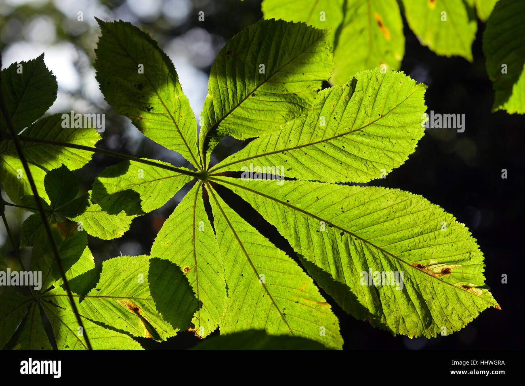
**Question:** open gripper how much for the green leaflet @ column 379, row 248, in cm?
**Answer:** 8.3 centimetres

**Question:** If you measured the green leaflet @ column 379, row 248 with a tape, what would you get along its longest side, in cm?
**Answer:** 19.2 centimetres

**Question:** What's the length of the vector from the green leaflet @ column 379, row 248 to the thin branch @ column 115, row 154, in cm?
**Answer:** 17.3 centimetres

